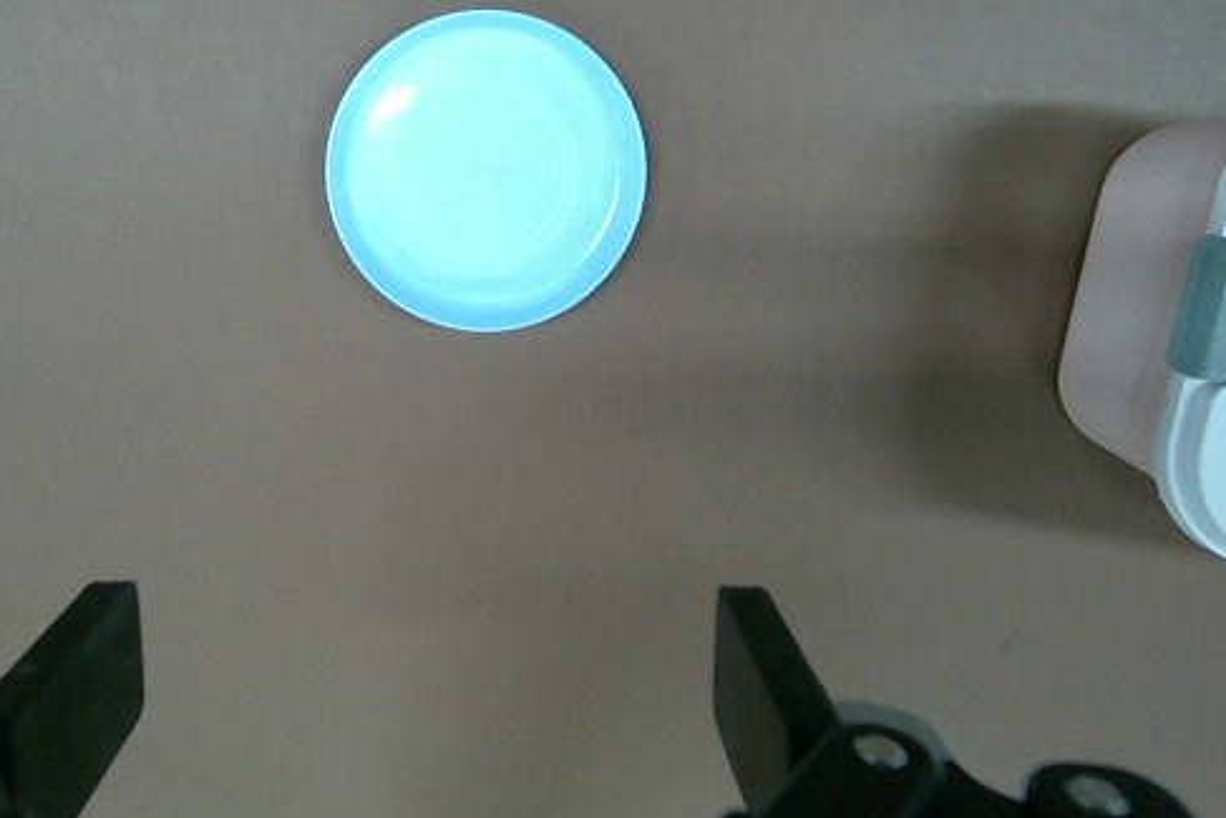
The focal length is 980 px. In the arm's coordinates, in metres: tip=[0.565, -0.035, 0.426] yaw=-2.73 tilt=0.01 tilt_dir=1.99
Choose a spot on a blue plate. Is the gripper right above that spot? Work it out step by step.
Blue plate: at (487, 169)
Where the gripper would land: (472, 308)
Offset right in the picture ~ 0.011 m
Offset up in the picture ~ 0.082 m
Picture right, in the arm's axes = (cos(yaw), sin(yaw)) = (cos(-2.73), sin(-2.73)) = (-0.916, -0.400)
Picture up, in the arm's axes = (-sin(yaw), cos(yaw)) = (0.400, -0.916)
Move = offset right * picture right + offset up * picture up = 0.011 * (-0.916, -0.400) + 0.082 * (0.400, -0.916) = (0.023, -0.080) m
Goal = tip + move = (0.565, -0.035) + (0.023, -0.080) = (0.588, -0.115) m
Length of the move = sqrt(0.023**2 + (-0.080)**2) = 0.083 m
Lined up (within 0.02 m)? 0.083 >= 0.02, so no
